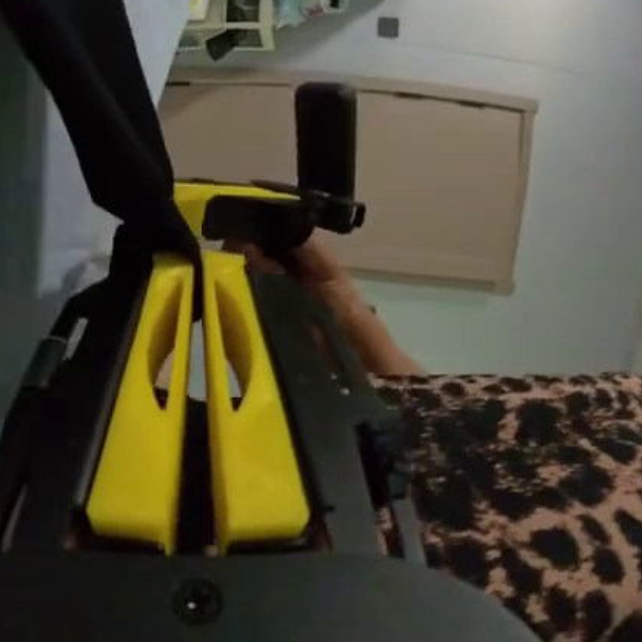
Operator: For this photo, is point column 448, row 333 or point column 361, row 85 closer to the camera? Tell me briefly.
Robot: Point column 361, row 85 is nearer the lens.
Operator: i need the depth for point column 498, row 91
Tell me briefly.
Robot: Estimated at 2.32 m.
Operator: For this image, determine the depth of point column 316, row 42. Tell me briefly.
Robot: 2.15 m.
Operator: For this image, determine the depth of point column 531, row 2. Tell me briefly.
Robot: About 2.12 m.
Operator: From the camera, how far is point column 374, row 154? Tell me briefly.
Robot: Somewhere near 2.41 m.
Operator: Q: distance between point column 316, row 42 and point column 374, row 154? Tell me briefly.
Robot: Looks like 0.72 m.
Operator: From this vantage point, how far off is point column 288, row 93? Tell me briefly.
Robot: Its depth is about 2.23 m.
